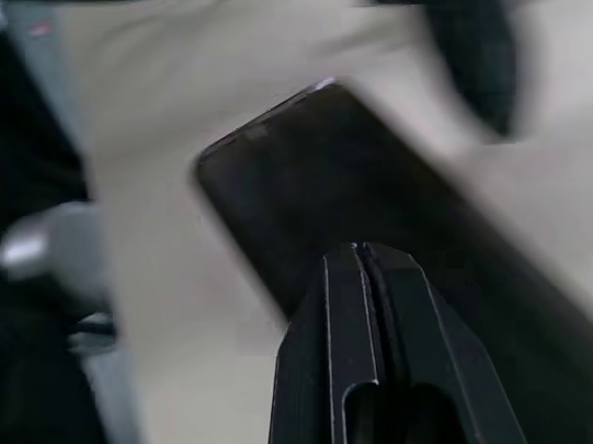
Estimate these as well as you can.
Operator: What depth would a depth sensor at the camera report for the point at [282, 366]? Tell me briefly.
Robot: The camera depth at the point at [282, 366] is 0.064m.
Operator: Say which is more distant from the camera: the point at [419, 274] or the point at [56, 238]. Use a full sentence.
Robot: Between the point at [419, 274] and the point at [56, 238], the more distant from the lens is the point at [56, 238].
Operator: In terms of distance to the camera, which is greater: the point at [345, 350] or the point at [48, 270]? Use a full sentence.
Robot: In this photo, of the point at [345, 350] and the point at [48, 270], the more distant one is the point at [48, 270].
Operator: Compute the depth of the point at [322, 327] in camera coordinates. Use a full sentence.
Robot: From the viewpoint of this photo, the point at [322, 327] is 0.067m away.
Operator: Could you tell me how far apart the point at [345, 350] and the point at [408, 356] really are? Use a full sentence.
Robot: The actual distance between the point at [345, 350] and the point at [408, 356] is close to 0.009m.
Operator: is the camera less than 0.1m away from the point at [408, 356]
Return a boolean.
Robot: True
